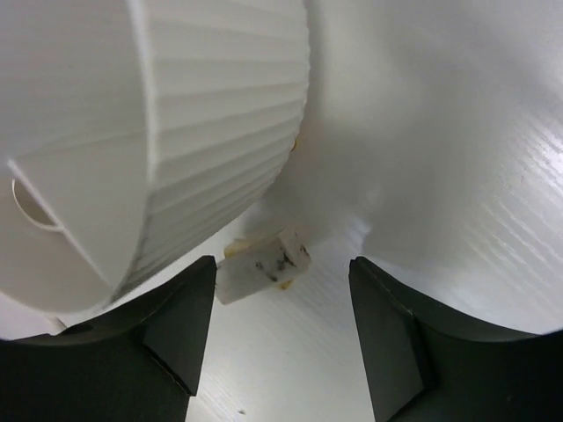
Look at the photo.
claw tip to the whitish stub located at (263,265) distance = 1 cm
